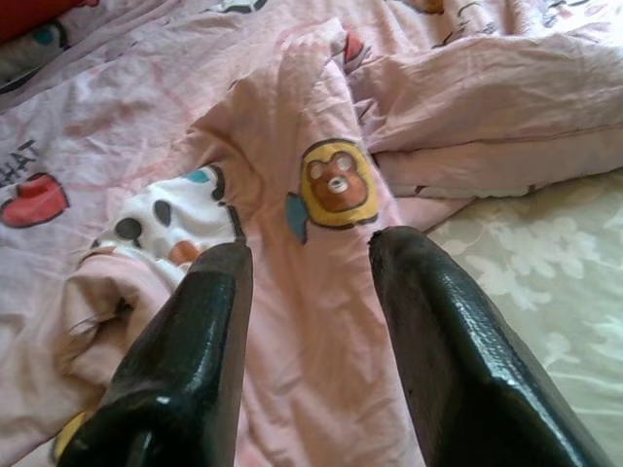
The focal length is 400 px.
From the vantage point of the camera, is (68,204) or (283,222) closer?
(283,222)

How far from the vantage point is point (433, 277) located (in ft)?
0.227

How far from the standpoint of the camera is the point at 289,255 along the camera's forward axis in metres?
0.295

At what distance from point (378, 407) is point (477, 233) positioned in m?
0.191

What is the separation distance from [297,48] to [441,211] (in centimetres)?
18.8

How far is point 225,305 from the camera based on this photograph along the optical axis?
0.066 metres

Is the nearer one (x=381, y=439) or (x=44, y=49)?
(x=381, y=439)

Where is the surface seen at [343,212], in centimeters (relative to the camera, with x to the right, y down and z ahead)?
(2.3, -1.0, 26.6)

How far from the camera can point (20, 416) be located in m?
0.229

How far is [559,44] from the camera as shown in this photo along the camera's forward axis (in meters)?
0.323

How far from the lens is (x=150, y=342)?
61 millimetres

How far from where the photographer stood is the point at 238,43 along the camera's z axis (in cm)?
50.3

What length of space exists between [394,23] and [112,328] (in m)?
0.508

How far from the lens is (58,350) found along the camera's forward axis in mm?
240

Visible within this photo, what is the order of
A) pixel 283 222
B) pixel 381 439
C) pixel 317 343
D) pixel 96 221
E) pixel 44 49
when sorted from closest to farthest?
pixel 381 439 → pixel 317 343 → pixel 283 222 → pixel 96 221 → pixel 44 49

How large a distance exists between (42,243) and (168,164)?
5.24 inches

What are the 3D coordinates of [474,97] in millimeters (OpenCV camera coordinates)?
(142, -111, 329)

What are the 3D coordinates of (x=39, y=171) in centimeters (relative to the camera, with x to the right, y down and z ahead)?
(-27.4, -5.6, 39.2)

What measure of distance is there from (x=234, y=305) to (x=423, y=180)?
1.032 feet

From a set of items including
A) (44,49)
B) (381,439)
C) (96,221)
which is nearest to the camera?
(381,439)

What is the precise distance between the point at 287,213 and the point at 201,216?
0.232 ft

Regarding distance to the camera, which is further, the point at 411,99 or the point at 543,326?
the point at 411,99

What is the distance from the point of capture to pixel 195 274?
0.074 m
